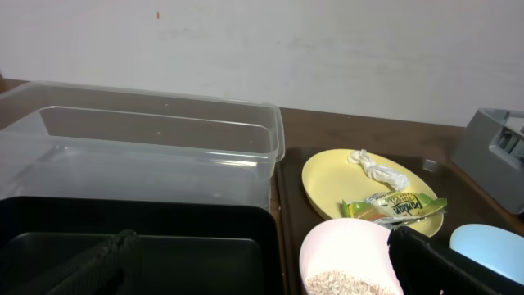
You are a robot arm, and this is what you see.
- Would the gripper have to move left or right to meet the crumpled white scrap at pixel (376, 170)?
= right
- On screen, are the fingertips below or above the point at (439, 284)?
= above
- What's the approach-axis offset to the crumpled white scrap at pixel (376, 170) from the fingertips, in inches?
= 11.0
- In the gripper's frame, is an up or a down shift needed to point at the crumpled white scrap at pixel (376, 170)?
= down
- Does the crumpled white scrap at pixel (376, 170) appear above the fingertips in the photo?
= yes
